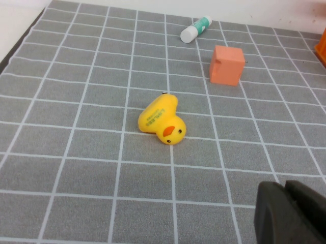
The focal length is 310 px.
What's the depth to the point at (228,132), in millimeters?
340 mm

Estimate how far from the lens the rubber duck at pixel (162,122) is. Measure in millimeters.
298 mm

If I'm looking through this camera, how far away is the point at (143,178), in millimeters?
276 mm

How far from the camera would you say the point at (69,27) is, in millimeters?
461 mm

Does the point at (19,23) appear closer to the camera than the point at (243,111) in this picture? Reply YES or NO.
NO

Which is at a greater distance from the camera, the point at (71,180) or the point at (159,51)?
The point at (159,51)

